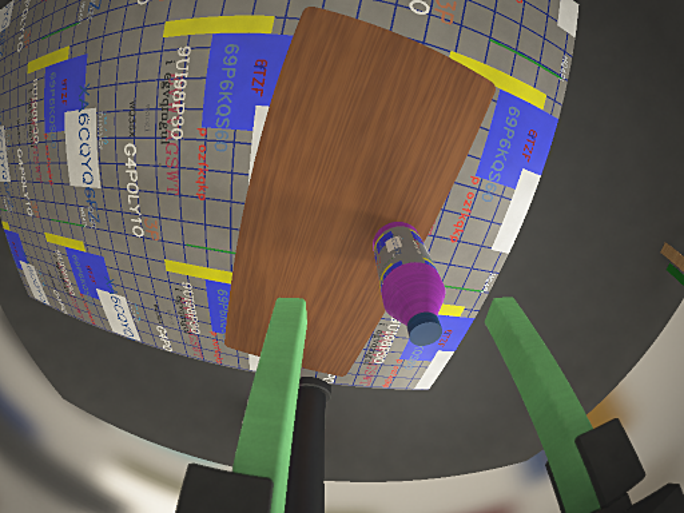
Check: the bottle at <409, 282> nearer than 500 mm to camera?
yes
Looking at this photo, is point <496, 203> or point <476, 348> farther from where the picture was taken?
point <476, 348>
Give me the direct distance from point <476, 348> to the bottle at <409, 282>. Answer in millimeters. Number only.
1840
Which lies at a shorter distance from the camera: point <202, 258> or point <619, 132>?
point <202, 258>
